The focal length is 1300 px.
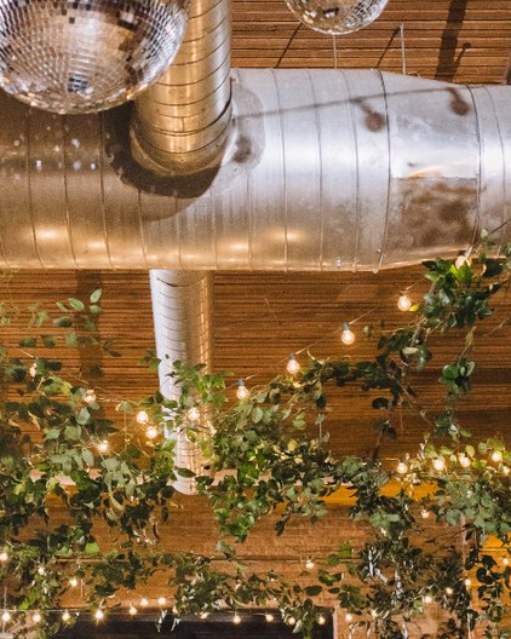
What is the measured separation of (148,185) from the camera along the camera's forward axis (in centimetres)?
391

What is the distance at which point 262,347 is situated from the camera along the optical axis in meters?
7.23

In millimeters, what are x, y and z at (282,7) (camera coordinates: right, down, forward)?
(96, -1131, 4799)

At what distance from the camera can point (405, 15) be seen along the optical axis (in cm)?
483

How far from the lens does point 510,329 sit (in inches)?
280

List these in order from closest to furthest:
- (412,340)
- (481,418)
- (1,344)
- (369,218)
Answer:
(369,218) < (412,340) < (1,344) < (481,418)

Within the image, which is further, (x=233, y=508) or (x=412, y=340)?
(x=233, y=508)

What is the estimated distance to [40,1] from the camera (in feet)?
6.52

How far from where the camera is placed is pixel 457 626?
816 centimetres

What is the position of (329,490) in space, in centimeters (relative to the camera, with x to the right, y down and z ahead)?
(32, 74, 562)

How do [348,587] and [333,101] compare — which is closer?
[333,101]

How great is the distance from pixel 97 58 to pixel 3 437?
3622 mm

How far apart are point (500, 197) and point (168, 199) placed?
102 centimetres

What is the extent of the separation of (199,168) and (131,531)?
7.22 ft

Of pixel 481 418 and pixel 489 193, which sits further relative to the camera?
pixel 481 418

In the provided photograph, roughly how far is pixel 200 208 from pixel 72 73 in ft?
6.19

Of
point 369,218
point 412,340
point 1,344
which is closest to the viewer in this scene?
point 369,218

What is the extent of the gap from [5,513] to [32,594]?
474 mm

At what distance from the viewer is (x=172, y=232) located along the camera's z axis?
3989 mm

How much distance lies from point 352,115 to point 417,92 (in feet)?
0.78

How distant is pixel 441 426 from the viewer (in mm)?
5133

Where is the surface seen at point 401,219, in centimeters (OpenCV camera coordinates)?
(44, -30, 402)

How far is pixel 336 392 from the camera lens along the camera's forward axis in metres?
8.06
